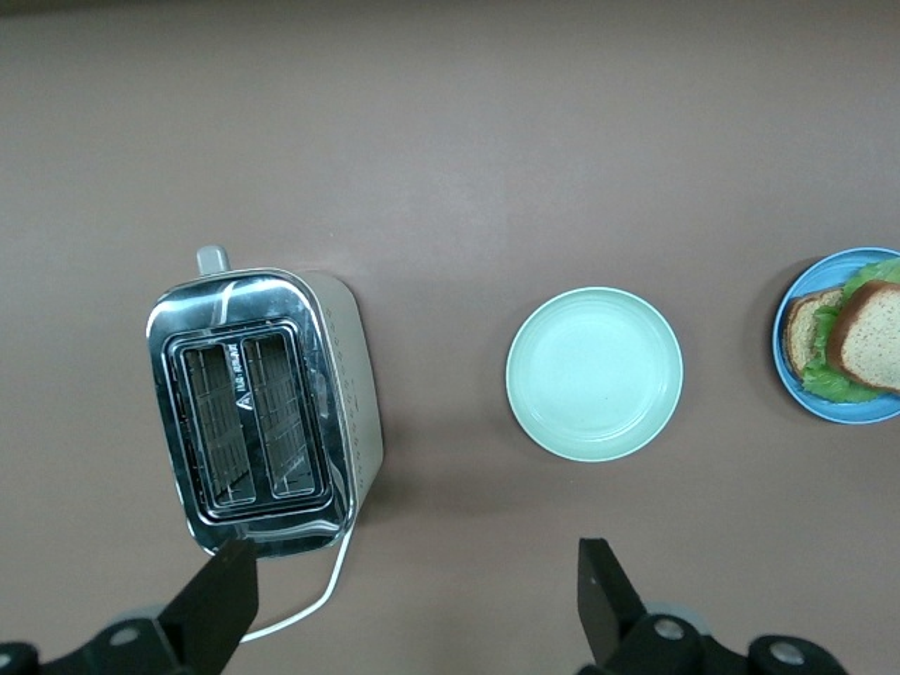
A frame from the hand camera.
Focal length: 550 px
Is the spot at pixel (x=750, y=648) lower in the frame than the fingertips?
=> Yes
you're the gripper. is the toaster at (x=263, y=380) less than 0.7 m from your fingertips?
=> Yes
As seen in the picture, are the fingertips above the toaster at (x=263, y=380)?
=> No
